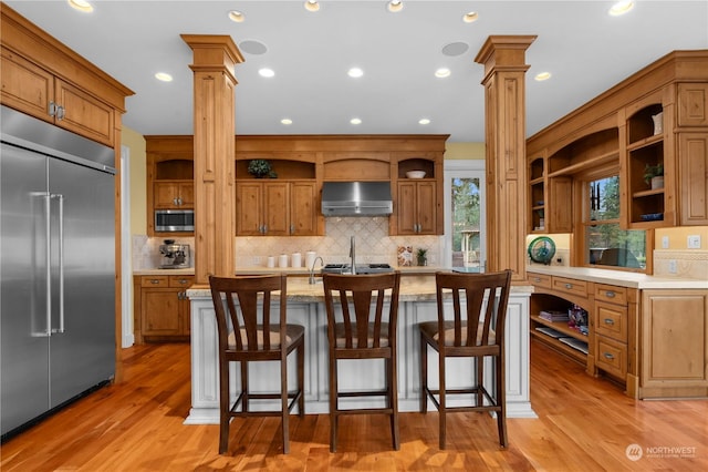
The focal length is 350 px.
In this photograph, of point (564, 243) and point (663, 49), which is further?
point (564, 243)

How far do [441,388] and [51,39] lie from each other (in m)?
3.55

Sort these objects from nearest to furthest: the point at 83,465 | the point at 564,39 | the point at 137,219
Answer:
1. the point at 83,465
2. the point at 564,39
3. the point at 137,219

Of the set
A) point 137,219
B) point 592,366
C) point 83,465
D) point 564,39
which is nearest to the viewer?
point 83,465

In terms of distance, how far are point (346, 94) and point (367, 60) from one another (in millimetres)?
702

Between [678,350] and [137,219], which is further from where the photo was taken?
[137,219]

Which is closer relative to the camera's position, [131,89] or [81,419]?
[81,419]

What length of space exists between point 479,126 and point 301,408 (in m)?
3.92

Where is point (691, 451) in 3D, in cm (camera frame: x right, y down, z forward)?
(203, 129, 212)

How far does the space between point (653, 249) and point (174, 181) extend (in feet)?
18.4

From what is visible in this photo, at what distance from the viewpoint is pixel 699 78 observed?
2807 mm

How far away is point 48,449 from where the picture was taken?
221 cm

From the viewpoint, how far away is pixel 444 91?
3447 millimetres

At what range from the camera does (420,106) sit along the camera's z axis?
386cm

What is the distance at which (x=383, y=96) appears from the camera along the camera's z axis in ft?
11.7

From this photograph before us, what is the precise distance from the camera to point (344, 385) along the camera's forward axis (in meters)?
2.60

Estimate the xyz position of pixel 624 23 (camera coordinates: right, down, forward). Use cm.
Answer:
(182, -143, 238)

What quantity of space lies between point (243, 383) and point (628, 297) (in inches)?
120

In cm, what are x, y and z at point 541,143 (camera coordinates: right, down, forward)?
(252, -124, 475)

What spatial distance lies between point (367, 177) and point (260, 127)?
5.28 ft

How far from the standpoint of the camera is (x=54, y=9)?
7.30 ft

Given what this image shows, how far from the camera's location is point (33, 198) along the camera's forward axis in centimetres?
239

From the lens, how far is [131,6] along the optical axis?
7.14ft
